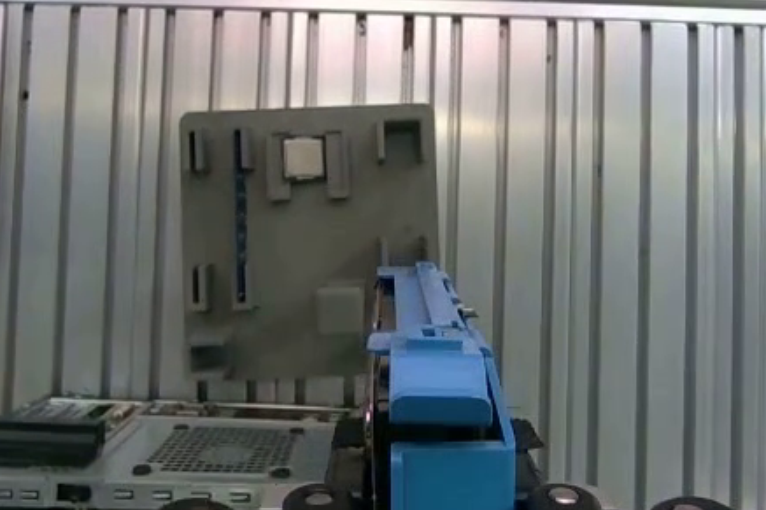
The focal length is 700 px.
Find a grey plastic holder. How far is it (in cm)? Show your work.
Position in the image: (304, 200)
Opposite edges: (305, 109), (315, 373)
Apparent size = sqrt((315 - 305)^2 + (373 - 109)^2) = 264 px
Physical size ≈ 21.4 cm
Depth = focal length * physical size / apparent size = 700 * 21.4 / 264 = 56.7 cm
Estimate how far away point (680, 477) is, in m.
0.57
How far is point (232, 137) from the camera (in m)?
0.54
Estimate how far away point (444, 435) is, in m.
0.12
